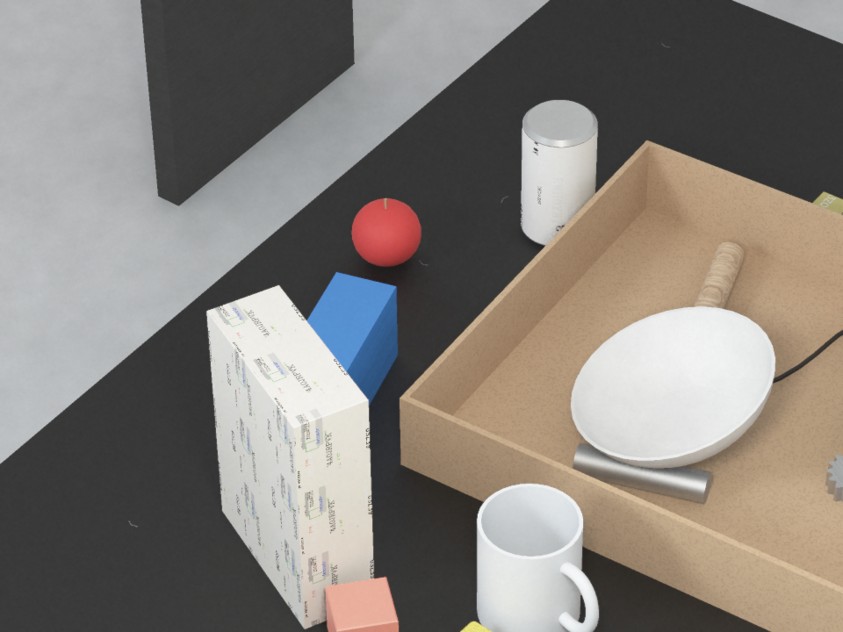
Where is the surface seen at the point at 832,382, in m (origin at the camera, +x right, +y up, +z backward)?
(0.349, -0.056, -2.523)

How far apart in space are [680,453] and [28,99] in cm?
219.0

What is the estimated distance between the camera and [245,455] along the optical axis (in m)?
2.309

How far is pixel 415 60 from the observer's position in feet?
14.466

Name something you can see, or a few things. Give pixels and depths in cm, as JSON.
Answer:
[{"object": "can", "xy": [556, 166], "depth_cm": 259.7}, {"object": "box", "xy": [291, 450], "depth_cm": 220.1}]

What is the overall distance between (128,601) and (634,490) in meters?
0.421

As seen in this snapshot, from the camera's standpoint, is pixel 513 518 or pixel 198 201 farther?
pixel 198 201

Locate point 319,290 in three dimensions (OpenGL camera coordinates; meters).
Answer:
(-0.090, 0.023, -2.625)

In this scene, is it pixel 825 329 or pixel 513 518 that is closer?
pixel 513 518

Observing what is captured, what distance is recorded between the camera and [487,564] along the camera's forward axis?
7.441 ft

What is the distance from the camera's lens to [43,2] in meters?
4.530

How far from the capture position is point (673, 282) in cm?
262.3

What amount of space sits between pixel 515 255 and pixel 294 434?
52.6 centimetres

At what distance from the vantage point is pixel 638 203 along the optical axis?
268.1 centimetres

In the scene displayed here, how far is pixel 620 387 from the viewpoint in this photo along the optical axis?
8.090 ft

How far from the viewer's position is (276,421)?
2.210m

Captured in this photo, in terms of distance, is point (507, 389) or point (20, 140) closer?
point (507, 389)

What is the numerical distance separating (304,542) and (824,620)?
40.1 cm
